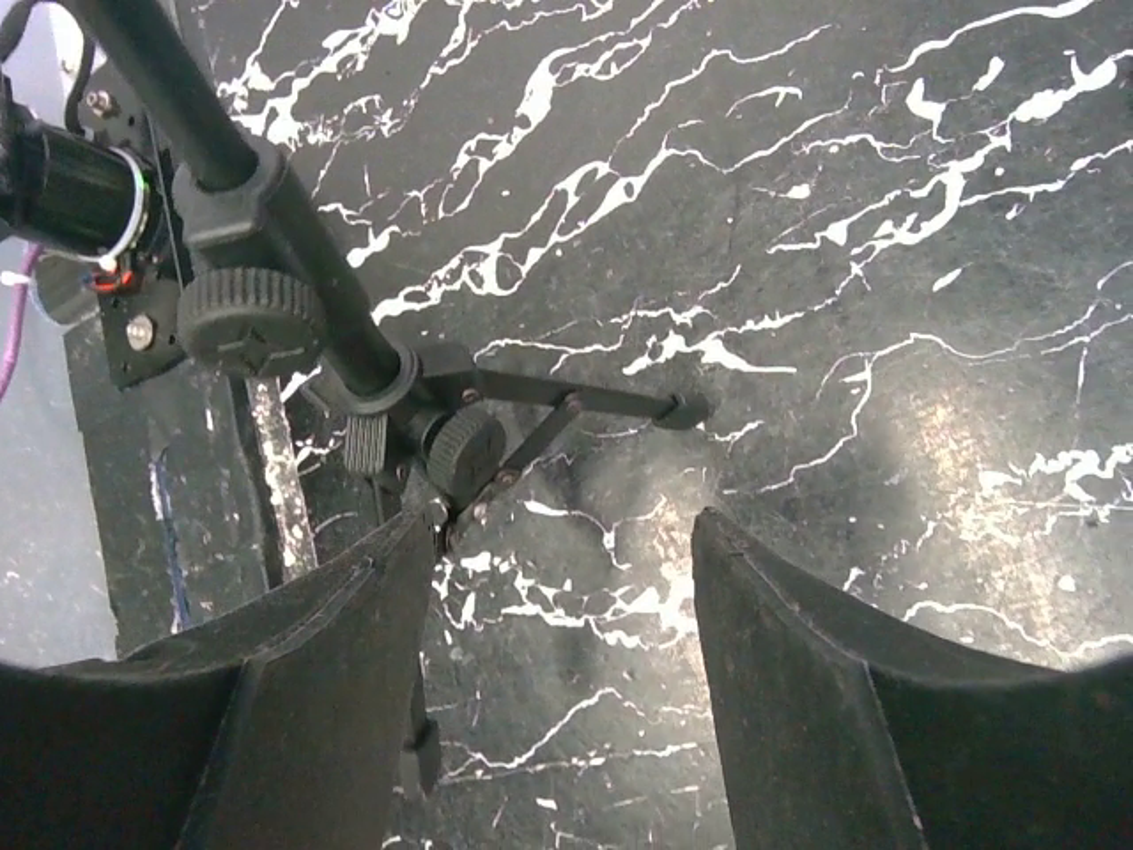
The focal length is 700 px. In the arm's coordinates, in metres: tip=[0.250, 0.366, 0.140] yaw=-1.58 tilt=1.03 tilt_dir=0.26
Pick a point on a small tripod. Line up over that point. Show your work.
Small tripod: at (277, 309)
Where the gripper would land: (693, 518)
Gap right in the picture ≈ -0.027 m
Gap up in the picture ≈ 0.036 m
Picture right, in the arm's axes = (cos(yaw), sin(yaw)) = (cos(-1.58), sin(-1.58)) = (-0.009, -1.000)
Picture up, in the arm's axes = (-sin(yaw), cos(yaw)) = (1.000, -0.009)
Move = gap right × picture right + gap up × picture up = -0.027 × (-0.009, -1.000) + 0.036 × (1.000, -0.009) = (0.036, 0.027) m
New position = tip + move = (0.250, 0.366) + (0.036, 0.027) = (0.286, 0.393) m
Distance to move = √(0.036² + 0.027²) = 0.045 m
Already lined up (within 0.02 m)? 0.045 ≥ 0.02, so no
